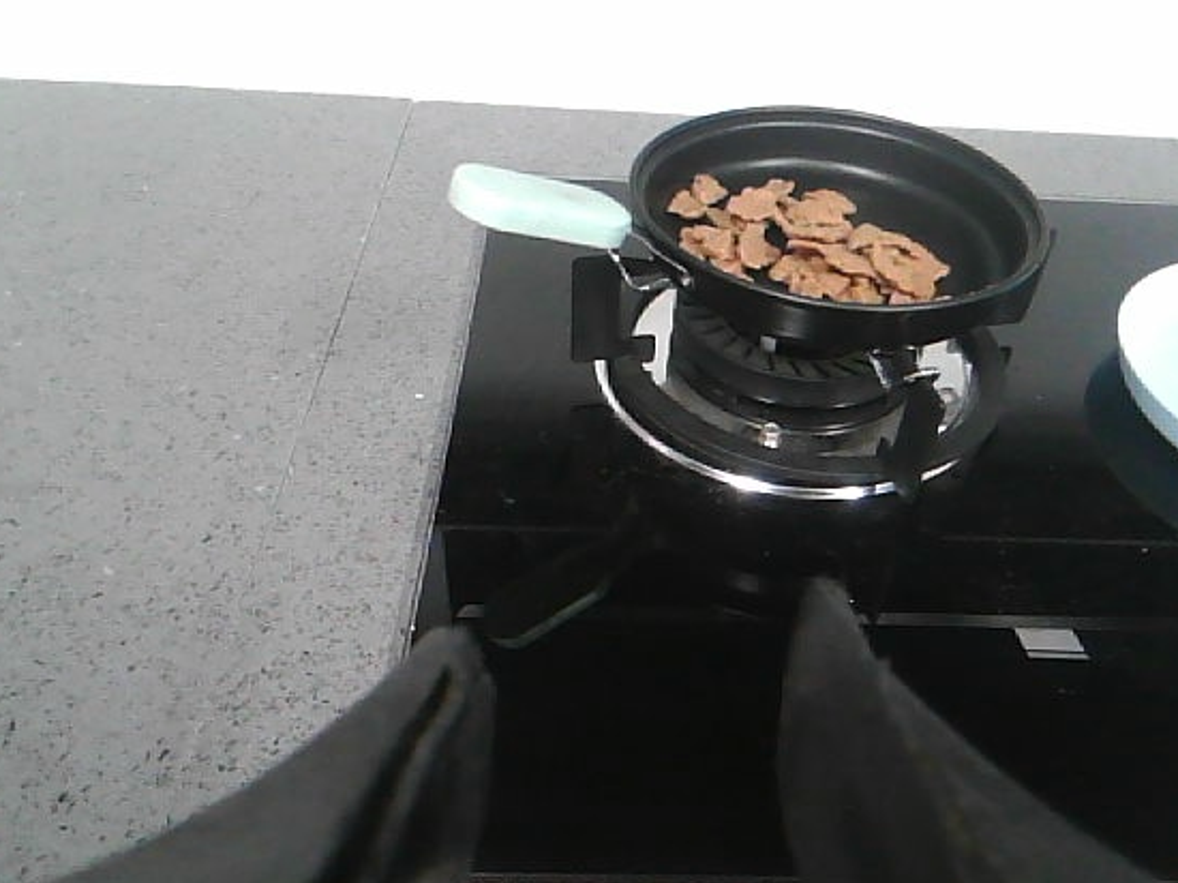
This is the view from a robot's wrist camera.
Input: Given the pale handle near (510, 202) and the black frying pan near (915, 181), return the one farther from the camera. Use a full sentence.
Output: When the pale handle near (510, 202) and the black frying pan near (915, 181) are compared by camera distance, the farther is the black frying pan.
